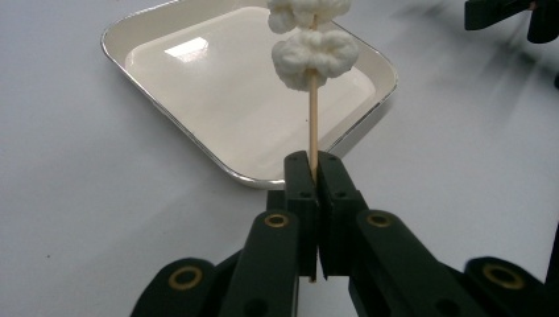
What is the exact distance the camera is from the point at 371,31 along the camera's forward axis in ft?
0.866

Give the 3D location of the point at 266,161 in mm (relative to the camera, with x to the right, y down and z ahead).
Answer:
(-7, 2, 159)

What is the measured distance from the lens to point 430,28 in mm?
289

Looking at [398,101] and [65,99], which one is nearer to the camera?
[65,99]

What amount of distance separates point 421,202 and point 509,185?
0.072 meters

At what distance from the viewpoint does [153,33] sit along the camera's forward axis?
19.3cm

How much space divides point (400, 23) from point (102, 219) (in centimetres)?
30.1

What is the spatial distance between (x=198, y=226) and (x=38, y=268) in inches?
2.45

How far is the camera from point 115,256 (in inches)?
4.72

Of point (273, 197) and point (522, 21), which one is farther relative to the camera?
point (522, 21)

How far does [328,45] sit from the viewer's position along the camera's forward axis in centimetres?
9.6

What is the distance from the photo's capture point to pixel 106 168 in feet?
0.462

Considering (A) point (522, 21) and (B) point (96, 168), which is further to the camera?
(A) point (522, 21)

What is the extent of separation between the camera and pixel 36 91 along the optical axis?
15.8cm

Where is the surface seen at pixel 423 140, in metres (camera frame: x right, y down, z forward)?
(0.099, -0.012, 0.195)

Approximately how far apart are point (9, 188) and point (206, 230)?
89 millimetres

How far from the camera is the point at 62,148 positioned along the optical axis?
0.466 feet
